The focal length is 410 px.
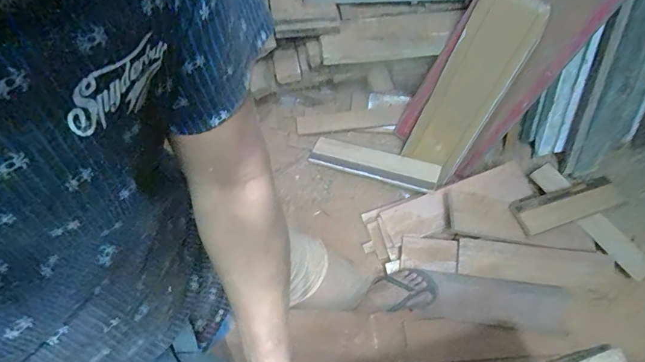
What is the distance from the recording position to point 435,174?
131.9cm

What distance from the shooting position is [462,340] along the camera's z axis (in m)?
1.168

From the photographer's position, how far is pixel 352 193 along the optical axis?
1468 mm

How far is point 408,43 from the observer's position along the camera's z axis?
1.178 metres

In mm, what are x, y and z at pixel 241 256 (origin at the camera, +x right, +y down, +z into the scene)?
(-80, 76, 414)

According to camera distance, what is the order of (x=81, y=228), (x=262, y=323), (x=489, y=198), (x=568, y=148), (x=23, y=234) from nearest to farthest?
(x=23, y=234)
(x=81, y=228)
(x=262, y=323)
(x=489, y=198)
(x=568, y=148)

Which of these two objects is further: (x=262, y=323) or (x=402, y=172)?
(x=402, y=172)

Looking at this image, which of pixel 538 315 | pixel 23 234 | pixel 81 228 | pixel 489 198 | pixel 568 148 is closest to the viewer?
pixel 23 234

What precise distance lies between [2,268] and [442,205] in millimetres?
1199

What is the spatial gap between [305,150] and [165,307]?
1.164 metres

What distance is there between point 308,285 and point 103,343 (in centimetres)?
38.8

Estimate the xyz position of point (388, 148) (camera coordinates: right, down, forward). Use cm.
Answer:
(24.6, -11.9, 152.4)

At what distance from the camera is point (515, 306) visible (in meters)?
1.132

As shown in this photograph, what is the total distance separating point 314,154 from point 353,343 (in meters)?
0.660

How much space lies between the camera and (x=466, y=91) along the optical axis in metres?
1.323

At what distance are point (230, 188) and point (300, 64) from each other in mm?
1075

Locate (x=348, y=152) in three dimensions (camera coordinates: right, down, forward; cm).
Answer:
(9.4, -10.1, 145.7)

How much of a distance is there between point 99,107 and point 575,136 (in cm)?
148.1

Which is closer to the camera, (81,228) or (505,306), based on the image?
(81,228)

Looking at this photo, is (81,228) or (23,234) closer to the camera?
(23,234)

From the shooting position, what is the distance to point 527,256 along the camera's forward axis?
116.6 cm

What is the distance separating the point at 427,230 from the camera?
127.7 cm

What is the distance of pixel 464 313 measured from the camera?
3.879ft
